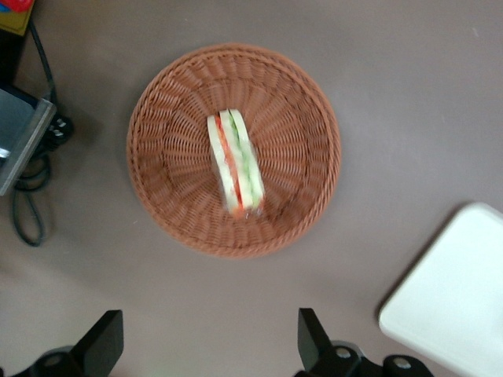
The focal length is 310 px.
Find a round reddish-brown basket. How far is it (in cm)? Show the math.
Location: (173, 204)
Edges: (172, 63), (296, 237)
Size in pixels = √((296 - 172)² + (237 - 63)²) = 214 px
Physical size ≈ 29.0 cm
Depth = focal length × physical size / size in pixels = 310 × 29.0 / 214 = 42.0 cm
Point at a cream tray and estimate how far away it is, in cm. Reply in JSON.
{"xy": [456, 314], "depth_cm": 52.6}
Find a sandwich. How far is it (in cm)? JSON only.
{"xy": [236, 162], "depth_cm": 37.6}
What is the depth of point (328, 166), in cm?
42.1
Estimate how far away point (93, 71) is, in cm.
44.4
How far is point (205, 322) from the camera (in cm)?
54.5
